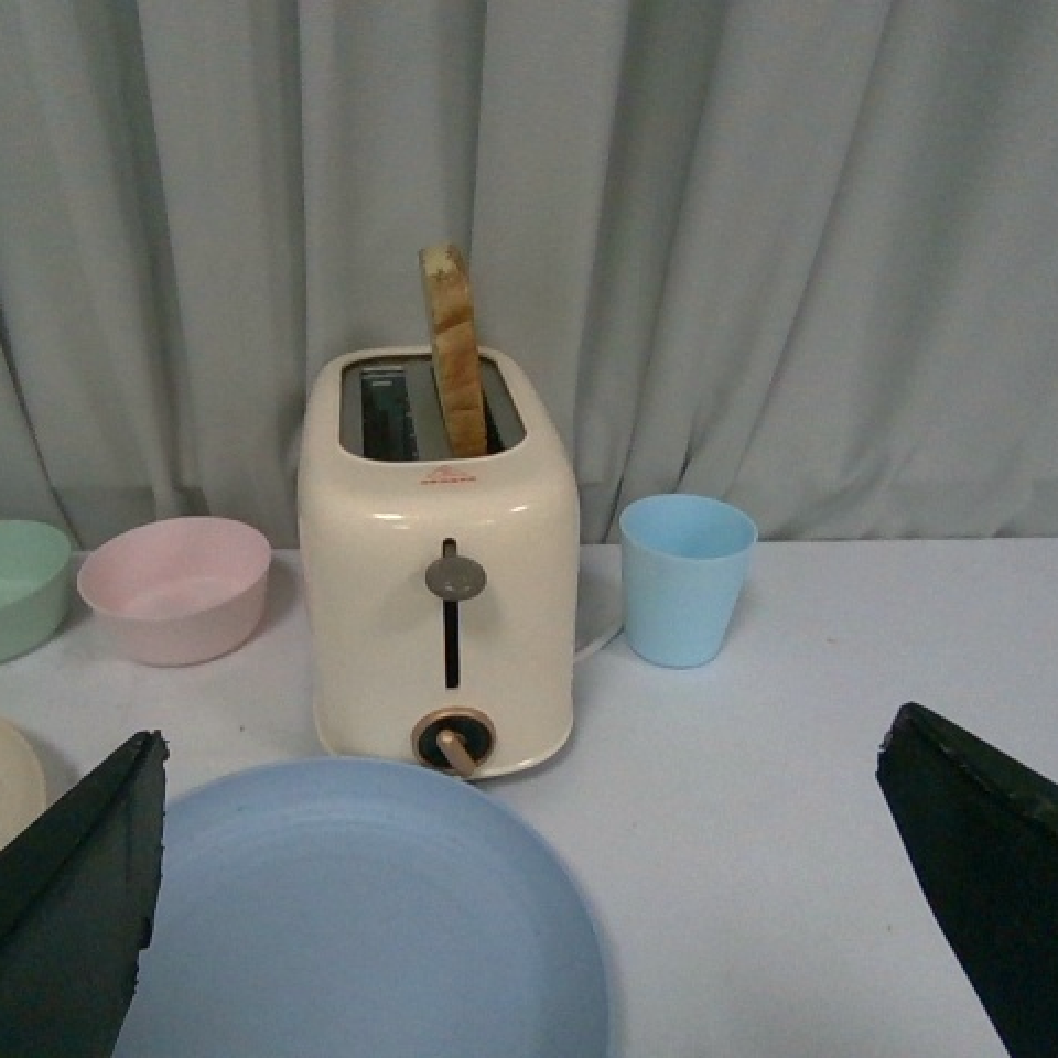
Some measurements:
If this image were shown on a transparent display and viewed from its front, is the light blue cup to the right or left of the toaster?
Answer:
Right
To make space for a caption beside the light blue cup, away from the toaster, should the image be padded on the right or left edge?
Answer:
Right
